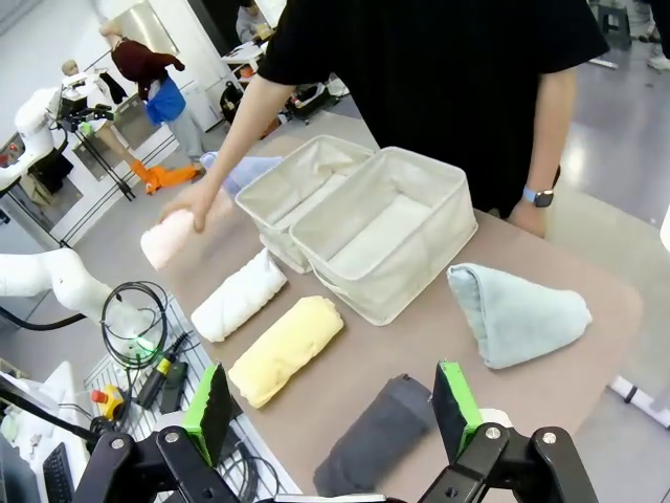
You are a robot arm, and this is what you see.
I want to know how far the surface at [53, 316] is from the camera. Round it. 3.08 m
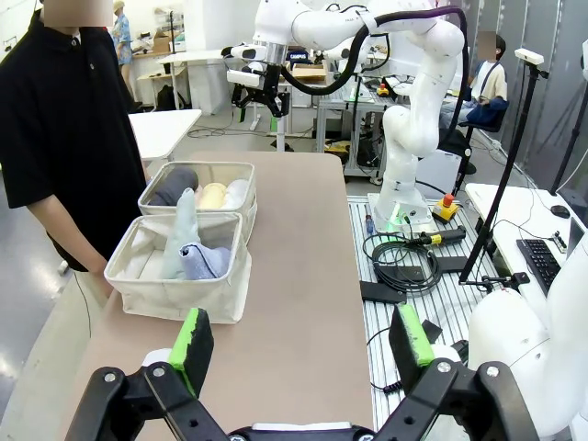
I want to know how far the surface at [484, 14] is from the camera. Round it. 3.12 m
